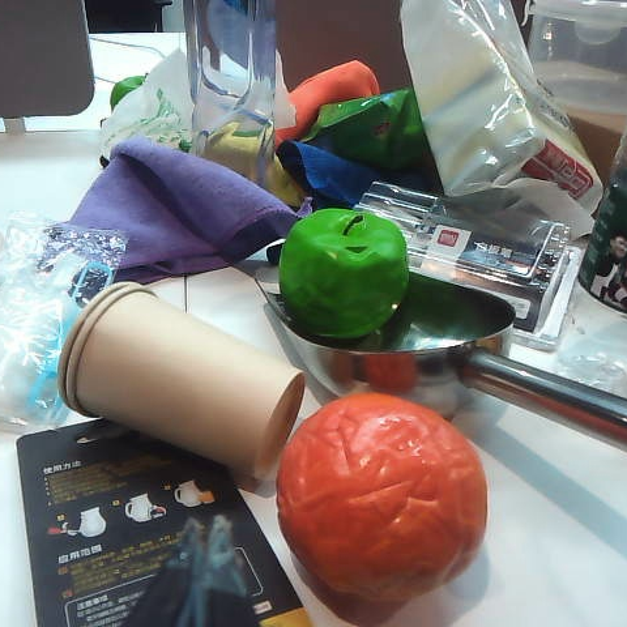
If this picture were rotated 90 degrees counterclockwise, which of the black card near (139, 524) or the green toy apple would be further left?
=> The green toy apple
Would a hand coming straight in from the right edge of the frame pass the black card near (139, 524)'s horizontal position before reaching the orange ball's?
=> No
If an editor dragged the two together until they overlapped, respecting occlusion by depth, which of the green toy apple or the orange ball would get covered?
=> The green toy apple
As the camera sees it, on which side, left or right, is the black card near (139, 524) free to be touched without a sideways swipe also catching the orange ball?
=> Left
